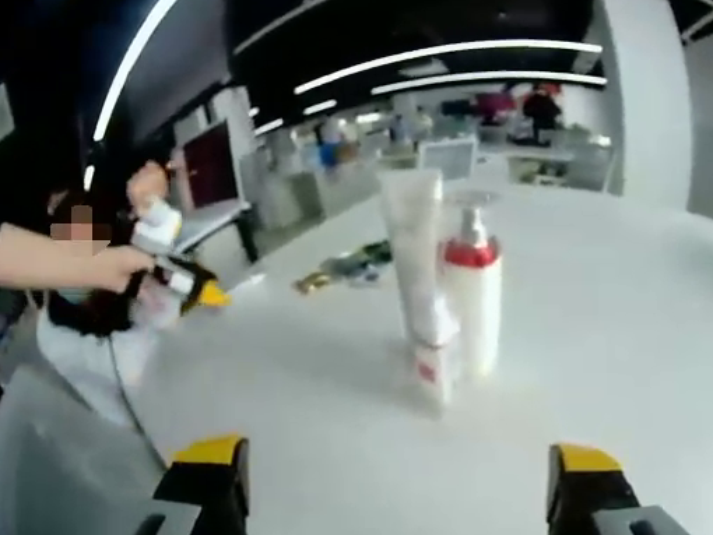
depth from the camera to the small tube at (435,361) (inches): 7.6
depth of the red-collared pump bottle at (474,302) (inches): 8.2
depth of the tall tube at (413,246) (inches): 9.3
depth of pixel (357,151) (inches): 125.5
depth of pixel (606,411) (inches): 6.4
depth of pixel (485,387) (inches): 9.2
